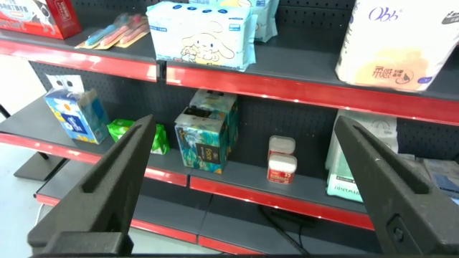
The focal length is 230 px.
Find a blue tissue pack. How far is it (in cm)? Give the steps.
Pixel: (203, 34)
Edge pixels: (150, 31), (253, 40)
Size in pixels = √((253 − 150)² + (40 − 31)²) = 103 px
Physical size ≈ 20.5 cm
Depth = focal length × physical size / size in pixels = 230 × 20.5 / 103 = 45.8 cm
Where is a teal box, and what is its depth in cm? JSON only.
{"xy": [201, 127], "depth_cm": 65.4}
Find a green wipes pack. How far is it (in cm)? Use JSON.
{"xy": [118, 127], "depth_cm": 77.2}
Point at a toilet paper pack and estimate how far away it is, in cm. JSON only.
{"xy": [402, 35], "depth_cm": 36.6}
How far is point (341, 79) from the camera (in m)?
0.45
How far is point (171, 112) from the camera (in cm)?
95.3
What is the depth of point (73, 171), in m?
1.19
